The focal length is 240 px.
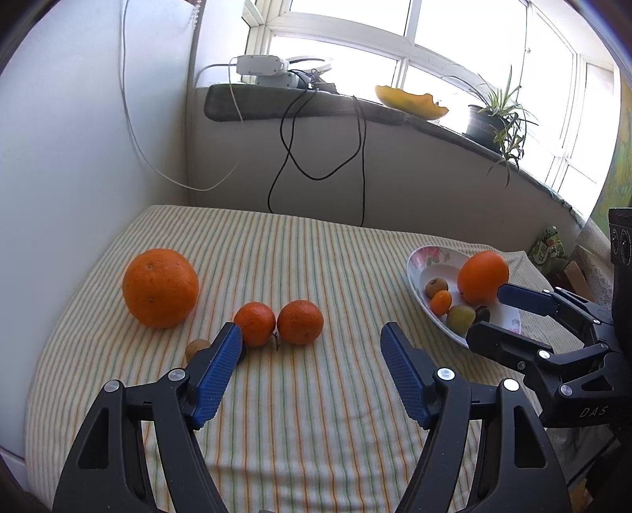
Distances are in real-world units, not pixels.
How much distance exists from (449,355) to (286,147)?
43.8 cm

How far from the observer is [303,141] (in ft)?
1.451

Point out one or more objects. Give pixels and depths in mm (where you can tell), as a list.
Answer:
- power strip [261,65]: 372 mm
- potted plant [494,115]: 386 mm
- melon slice [411,103]: 404 mm
- small brown fruit [196,348]

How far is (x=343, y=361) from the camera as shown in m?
0.191

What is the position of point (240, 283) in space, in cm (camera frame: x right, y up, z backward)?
(-7.3, -2.2, -24.1)

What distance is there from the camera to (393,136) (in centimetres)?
44.2

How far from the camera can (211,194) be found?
1.637 ft

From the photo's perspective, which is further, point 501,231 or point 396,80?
point 396,80

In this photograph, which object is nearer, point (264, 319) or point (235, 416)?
point (235, 416)

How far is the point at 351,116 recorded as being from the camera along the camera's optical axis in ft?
1.354

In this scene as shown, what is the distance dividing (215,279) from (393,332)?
19.2 cm

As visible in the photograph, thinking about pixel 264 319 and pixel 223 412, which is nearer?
pixel 223 412

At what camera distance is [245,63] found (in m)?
0.377

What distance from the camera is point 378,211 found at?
55.8 cm

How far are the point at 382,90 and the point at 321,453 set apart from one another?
63.6cm

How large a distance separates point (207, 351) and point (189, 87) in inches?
20.54

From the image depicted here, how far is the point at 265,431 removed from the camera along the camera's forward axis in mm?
135

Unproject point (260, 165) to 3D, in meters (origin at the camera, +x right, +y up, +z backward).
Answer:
(-0.107, 0.202, -0.469)
